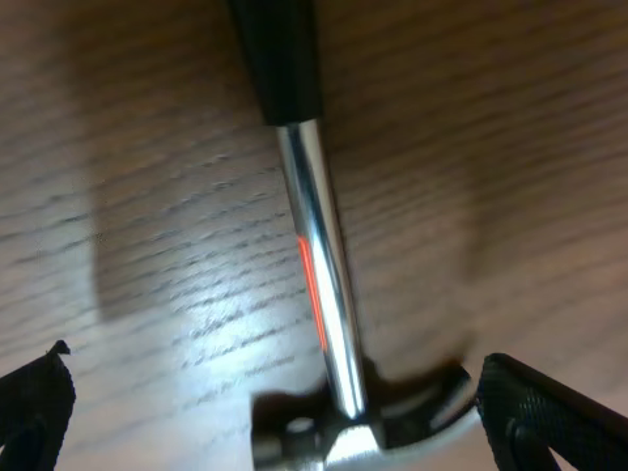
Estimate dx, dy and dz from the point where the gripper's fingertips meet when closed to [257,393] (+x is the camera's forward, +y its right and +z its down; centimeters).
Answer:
(2.8, -0.7, 1.1)

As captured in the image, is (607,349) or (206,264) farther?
(607,349)

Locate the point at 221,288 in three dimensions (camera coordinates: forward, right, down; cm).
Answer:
(10.7, -2.4, 1.3)

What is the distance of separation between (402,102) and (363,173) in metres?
0.017

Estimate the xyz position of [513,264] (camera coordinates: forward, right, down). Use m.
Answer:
(0.116, 0.052, 0.008)

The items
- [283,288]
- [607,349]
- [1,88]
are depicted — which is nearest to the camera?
[1,88]

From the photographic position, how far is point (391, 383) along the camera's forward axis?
0.417 ft

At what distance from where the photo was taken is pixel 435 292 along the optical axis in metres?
0.116

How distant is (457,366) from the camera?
0.128 meters

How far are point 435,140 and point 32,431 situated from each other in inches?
4.14

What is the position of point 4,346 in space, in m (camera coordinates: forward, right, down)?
(0.104, -0.082, 0.029)

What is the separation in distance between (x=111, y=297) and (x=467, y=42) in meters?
0.101

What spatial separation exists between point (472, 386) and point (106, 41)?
0.126 meters

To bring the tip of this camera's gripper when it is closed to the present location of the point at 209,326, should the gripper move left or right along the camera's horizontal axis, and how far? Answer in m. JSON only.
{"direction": "left", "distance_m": 0.018}

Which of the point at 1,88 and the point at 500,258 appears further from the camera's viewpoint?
the point at 500,258

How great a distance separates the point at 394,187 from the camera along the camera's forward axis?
0.335 feet

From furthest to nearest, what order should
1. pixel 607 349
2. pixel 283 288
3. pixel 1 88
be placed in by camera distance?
pixel 607 349 → pixel 283 288 → pixel 1 88

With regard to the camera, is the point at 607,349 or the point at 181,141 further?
the point at 607,349

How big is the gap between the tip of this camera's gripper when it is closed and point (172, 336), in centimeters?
3.3

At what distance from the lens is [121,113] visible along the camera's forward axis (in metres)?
0.086

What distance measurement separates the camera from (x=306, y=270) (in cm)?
10.1

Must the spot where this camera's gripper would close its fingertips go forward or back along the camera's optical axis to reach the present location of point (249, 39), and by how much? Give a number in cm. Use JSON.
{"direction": "back", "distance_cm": 1.7}

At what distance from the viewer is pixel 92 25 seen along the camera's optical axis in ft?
0.258

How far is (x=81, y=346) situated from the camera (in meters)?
0.108

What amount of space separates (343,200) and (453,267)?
0.035 m

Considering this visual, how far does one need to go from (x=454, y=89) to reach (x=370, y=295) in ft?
0.174

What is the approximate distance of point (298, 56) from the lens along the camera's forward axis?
0.256 ft
